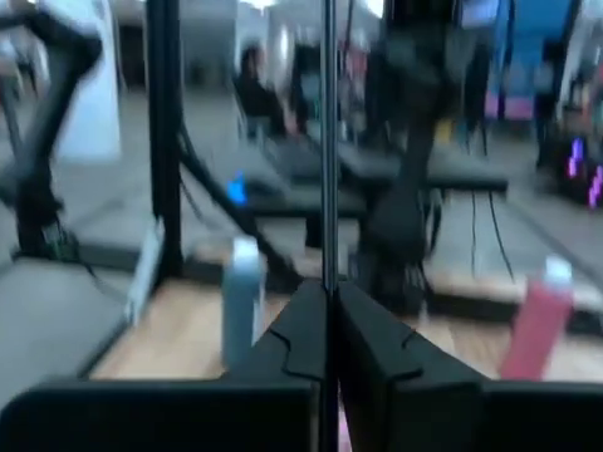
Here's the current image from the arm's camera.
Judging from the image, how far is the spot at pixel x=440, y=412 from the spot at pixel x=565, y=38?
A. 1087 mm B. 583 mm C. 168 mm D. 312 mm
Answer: D.
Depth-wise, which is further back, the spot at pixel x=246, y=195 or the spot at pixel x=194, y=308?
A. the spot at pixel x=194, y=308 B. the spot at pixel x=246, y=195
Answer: B.
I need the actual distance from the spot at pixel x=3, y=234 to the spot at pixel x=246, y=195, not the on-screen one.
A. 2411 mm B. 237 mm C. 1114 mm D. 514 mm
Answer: A.
